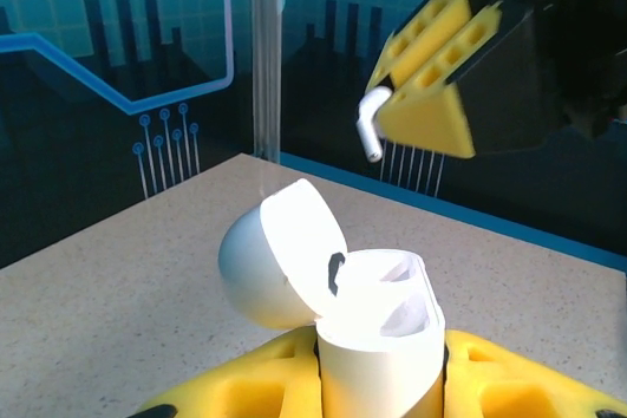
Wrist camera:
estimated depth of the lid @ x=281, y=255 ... 7 cm
